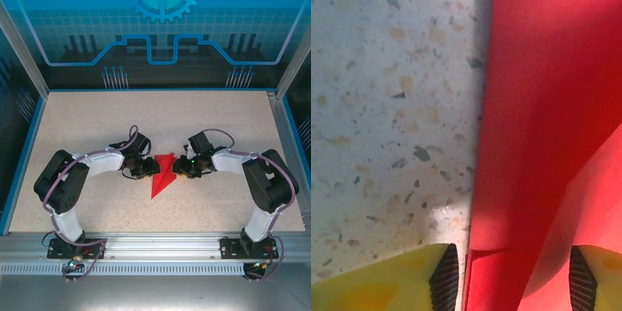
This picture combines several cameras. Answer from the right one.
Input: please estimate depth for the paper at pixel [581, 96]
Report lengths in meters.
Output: 0.106
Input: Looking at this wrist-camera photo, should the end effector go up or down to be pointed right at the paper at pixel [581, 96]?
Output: up
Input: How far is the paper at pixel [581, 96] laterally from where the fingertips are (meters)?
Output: 0.020 to the right
